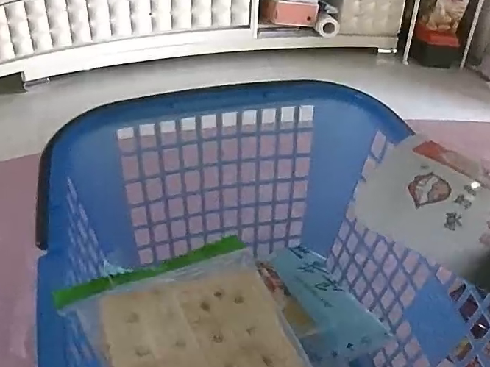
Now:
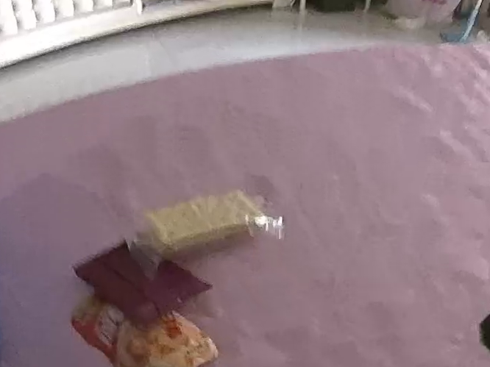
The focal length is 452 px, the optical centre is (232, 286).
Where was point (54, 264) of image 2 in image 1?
hidden
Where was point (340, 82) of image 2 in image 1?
out of view
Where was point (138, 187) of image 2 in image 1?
hidden
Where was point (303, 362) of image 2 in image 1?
out of view
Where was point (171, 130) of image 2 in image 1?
hidden
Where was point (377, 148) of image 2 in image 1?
out of view
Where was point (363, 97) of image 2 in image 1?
out of view
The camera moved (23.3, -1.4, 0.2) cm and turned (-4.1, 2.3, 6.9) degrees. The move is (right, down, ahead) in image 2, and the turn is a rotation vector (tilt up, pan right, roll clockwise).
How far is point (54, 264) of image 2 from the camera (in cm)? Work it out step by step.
Same point in image 1: hidden, so can't triangulate
Depth by eye ≈ 30.1 cm
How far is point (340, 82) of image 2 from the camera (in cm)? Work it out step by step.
Same point in image 1: out of view, so can't triangulate
Depth by eye ≈ 42.6 cm
